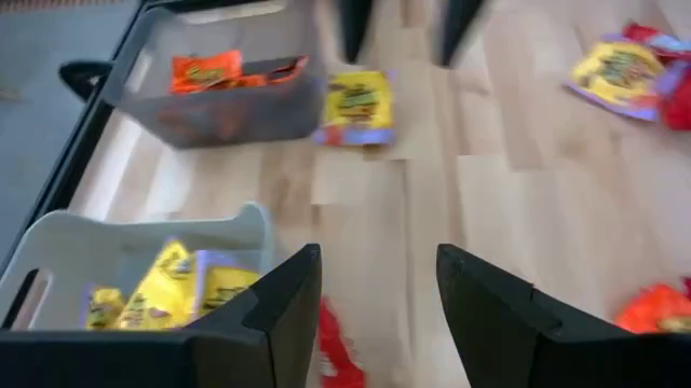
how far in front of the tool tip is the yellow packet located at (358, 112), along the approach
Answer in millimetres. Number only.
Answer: 251
